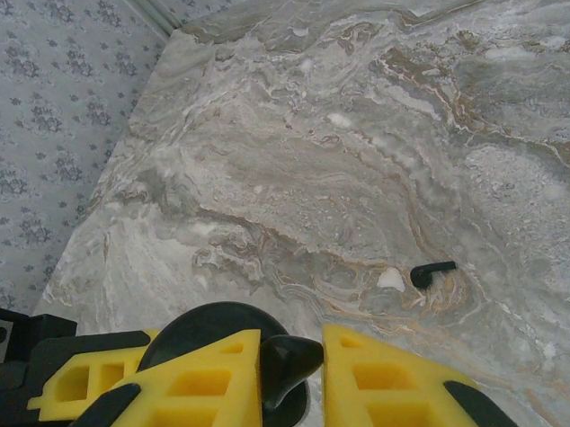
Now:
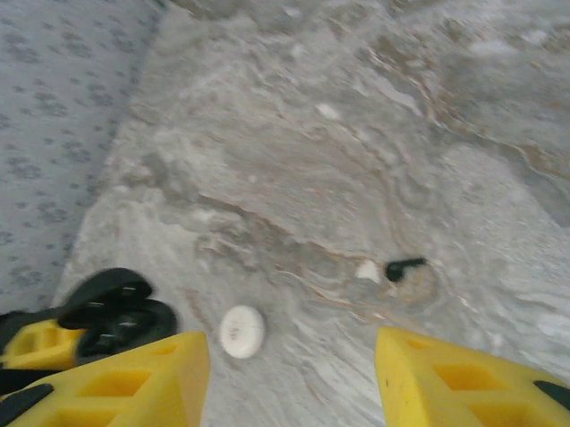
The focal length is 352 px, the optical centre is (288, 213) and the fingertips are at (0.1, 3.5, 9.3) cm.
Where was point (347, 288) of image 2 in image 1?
[367, 298]
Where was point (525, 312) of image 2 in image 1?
out of view
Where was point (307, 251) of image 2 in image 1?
[320, 261]
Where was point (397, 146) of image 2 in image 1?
[417, 150]
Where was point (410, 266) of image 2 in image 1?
[438, 271]
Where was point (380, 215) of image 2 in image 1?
[401, 219]
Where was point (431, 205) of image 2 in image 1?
[457, 207]
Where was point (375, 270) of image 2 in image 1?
[399, 277]
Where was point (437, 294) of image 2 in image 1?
[472, 301]
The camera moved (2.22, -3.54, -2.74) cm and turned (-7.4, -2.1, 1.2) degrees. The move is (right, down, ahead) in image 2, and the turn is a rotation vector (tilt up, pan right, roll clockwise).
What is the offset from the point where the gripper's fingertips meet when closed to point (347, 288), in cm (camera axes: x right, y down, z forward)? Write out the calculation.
Same point in image 1: (367, 298)
Lens distortion: small
Corrected for the turn = (367, 298) rotated by (7.4, 2.1, -1.2) degrees = (380, 250)
Parallax in y = 250 - 288 = -38 px
Pixels from centre = 250 - 213 = 37 px
Depth = (focal length · move down - pixels from centre · move ahead) / parallax = (352 · (-3.54) - 37 · (-2.74)) / (-38) = (-1246.08 - (-101.38)) / (-38) = -1144.7 / (-38) = 30.1 cm
Right of the camera = (x - centre x) · depth / focal length = (347 - 288) · 30.1 / 352 = 5.0 cm
Down from the camera = (y - centre y) · depth / focal length = (288 - 213) · 30.1 / 352 = 6.4 cm
From the fingertips = (right, down, depth) - fingertips = (5.0, 6.4, 30.1) - (0.1, 3.5, 9.3) = (4.9, 2.9, 20.8) cm
Is that point where the fingertips would close? no
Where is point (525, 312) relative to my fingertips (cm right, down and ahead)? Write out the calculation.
Same point in image 1: out of view, so can't triangulate
Depth by eye ≈ 23.4 cm
Right of the camera ≈ 16.0 cm
Down from the camera ≈ 6.7 cm
From the fingertips = (right, down, depth) - fingertips = (16.0, 6.7, 23.4) - (0.1, 3.5, 9.3) = (15.9, 3.2, 14.1) cm
Is that point where the fingertips would close? no
